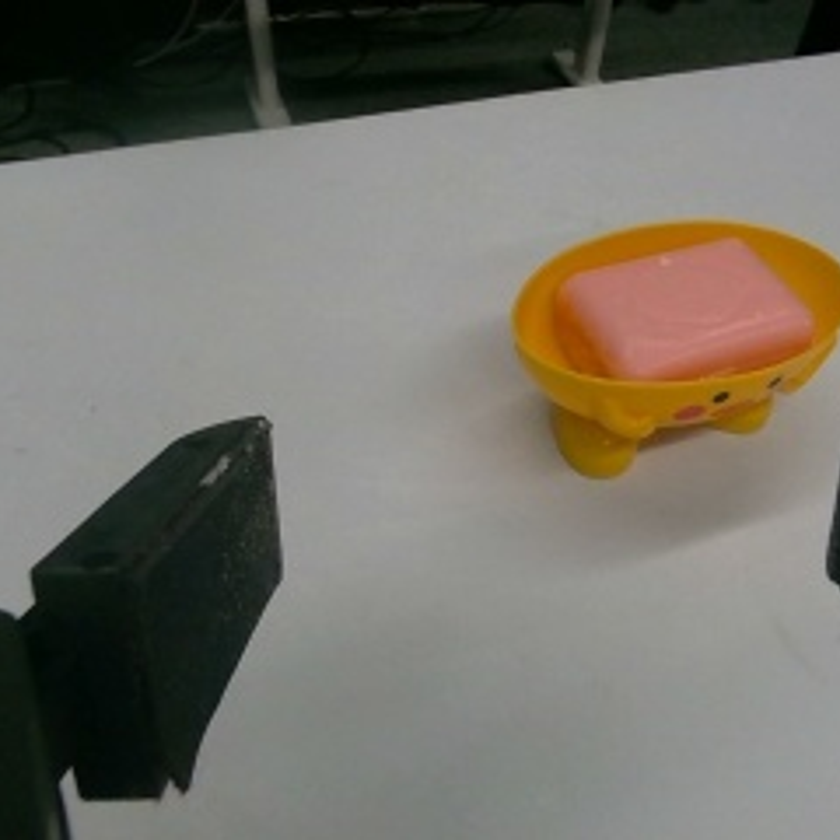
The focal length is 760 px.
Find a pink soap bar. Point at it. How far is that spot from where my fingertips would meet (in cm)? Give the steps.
Where the fingertips would meet: pixel (548, 470), depth ~ 11.4 cm
Pink soap bar: pixel (687, 313), depth ~ 25.0 cm
Ahead = object depth - fingertip depth = 25.0 - 11.4 = 13.6 cm
Right of the fingertips ~ 5.8 cm
Down from the fingertips ~ -4.3 cm
Straight-line distance = sqrt(ahead**2 + right**2 + down**2) = sqrt(13.6**2 + 5.8**2 + (-4.3)**2) = 15.4 cm
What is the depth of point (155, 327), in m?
0.301
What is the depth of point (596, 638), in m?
0.236
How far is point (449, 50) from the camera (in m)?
1.918
